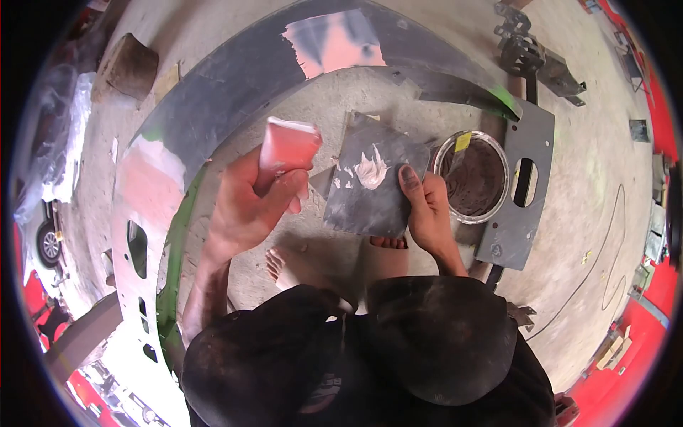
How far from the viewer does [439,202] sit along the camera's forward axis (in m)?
0.23

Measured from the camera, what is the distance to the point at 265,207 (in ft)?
0.63

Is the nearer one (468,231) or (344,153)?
(344,153)

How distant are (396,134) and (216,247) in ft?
0.72

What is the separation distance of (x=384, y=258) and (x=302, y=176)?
1.312 feet

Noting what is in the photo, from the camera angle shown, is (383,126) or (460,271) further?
(460,271)

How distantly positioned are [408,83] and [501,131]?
11.39 inches

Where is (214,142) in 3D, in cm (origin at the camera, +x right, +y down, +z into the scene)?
(-19.2, -10.8, 26.1)

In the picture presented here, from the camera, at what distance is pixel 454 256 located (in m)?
0.26

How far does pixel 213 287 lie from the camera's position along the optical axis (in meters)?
0.23

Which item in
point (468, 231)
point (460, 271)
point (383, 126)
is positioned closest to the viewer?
point (383, 126)

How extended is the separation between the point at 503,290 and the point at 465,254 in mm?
248

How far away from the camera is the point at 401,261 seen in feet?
1.80

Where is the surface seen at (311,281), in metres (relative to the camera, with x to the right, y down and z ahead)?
(-0.097, 0.168, 0.560)

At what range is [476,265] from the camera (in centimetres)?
57.3

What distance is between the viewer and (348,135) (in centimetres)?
23.6

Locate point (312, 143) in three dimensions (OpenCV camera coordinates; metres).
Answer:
(-0.030, -0.064, 0.178)

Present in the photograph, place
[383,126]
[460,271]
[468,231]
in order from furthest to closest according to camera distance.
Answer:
[468,231]
[460,271]
[383,126]

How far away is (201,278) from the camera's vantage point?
0.20 m

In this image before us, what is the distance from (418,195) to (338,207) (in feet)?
0.31

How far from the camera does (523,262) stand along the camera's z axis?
1.447 ft

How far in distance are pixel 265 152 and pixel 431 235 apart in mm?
190
